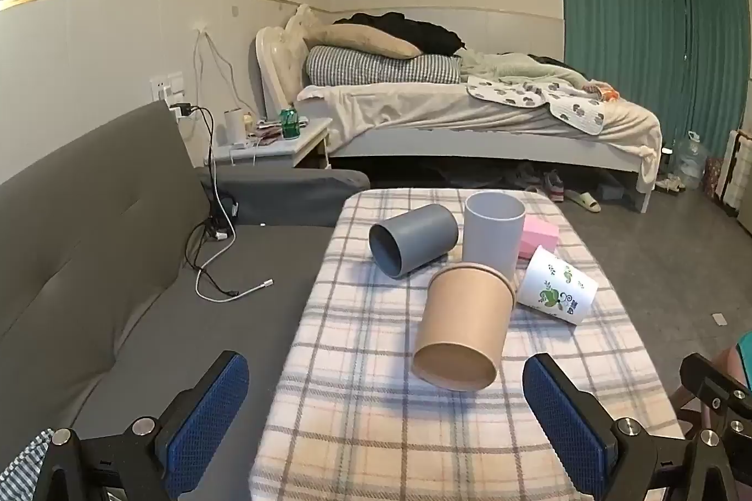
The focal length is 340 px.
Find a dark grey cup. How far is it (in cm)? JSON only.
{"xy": [414, 239], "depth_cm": 40.1}
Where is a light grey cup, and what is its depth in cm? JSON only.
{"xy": [493, 227], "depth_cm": 34.3}
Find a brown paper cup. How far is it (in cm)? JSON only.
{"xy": [466, 328], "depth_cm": 25.4}
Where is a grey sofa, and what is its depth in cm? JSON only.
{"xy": [95, 235], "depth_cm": 53.8}
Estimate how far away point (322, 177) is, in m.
0.911
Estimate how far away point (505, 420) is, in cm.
25.5
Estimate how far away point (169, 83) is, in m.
0.844
